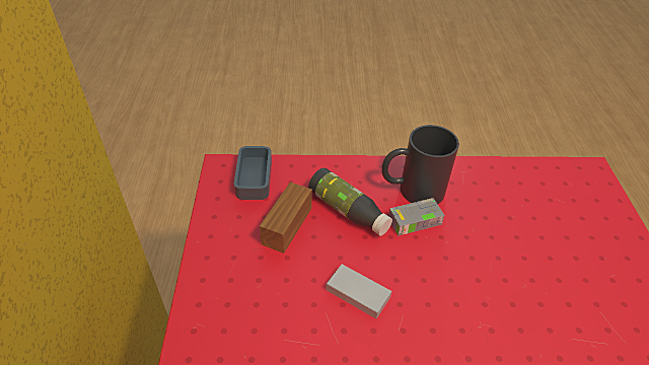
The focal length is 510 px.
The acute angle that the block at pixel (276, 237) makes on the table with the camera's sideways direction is 66°.
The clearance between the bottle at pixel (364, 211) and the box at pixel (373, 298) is 7.2 centimetres.
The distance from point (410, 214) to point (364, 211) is 7.1 centimetres.
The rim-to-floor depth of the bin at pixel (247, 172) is 2.1 centimetres.
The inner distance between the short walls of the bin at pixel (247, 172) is 8.8 centimetres.
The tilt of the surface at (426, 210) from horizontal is 0°.
